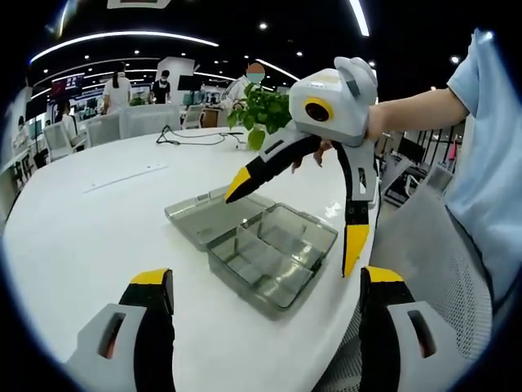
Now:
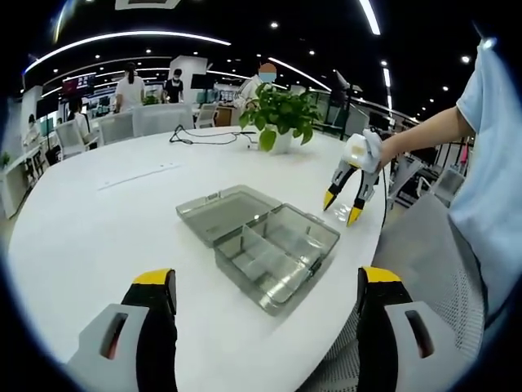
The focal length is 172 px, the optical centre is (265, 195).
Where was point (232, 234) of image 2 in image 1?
[225, 236]
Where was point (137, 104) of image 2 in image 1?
[124, 105]
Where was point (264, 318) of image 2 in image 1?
[265, 323]
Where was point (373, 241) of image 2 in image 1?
[370, 239]
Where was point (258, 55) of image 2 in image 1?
[246, 56]
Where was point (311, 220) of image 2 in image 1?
[306, 219]
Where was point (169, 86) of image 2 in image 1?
[156, 87]
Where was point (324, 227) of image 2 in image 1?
[320, 226]
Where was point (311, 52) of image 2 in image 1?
[299, 53]
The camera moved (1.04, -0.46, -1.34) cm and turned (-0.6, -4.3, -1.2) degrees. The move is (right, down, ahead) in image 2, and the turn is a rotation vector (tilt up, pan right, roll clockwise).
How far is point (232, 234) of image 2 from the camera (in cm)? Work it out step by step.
Match in image 1: (225, 236)
Lens distortion: small
Without the rotation = (225, 236) rotated by (0.6, 4.3, 1.2) degrees = (238, 233)
Parallax in x = 238 − 232 = 6 px, too small to triangulate
Depth by eye ≈ 23.0 cm
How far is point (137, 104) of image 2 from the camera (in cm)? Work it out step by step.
Match in image 1: (124, 105)
Lens distortion: too large to triangulate
Depth by eye ≈ 146.3 cm
